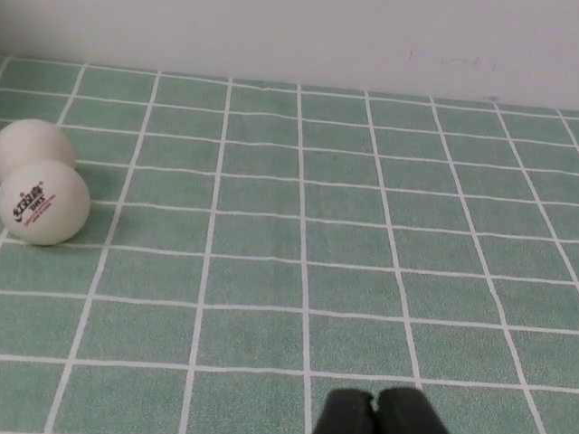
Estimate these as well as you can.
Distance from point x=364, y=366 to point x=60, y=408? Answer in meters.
roughly 0.121 m
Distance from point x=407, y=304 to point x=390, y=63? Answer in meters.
roughly 0.237 m
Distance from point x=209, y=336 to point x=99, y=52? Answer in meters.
roughly 0.284 m
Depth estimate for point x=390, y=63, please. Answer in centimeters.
roughly 56.6 cm
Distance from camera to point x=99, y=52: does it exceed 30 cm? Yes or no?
yes
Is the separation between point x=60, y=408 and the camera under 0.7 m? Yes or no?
yes
